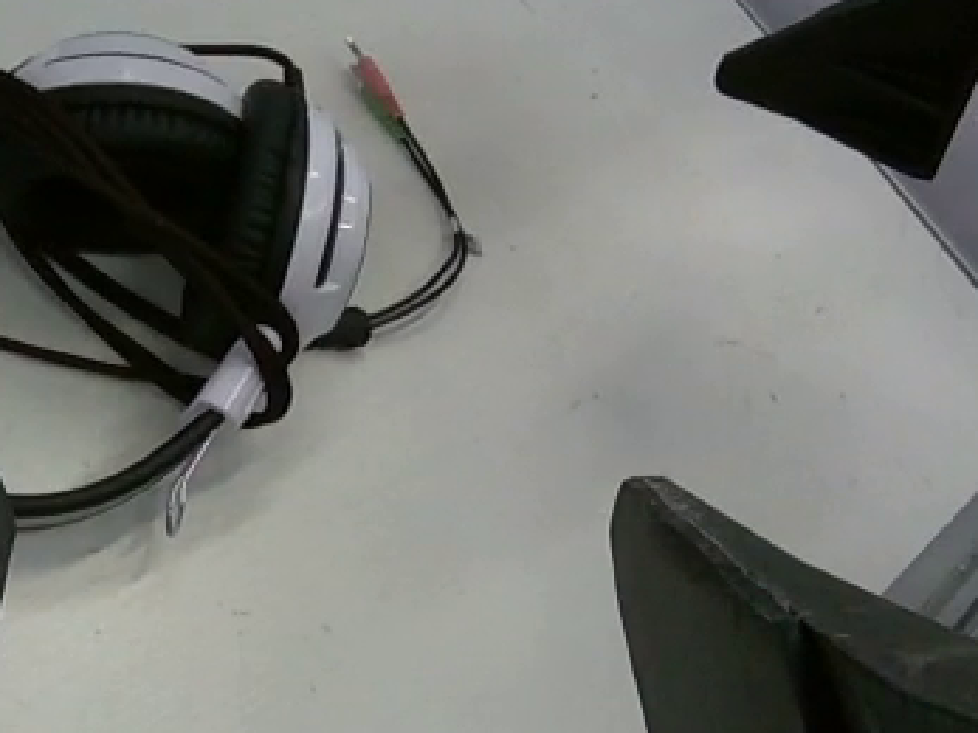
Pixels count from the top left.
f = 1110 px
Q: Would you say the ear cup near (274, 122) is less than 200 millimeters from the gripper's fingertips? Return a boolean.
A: false
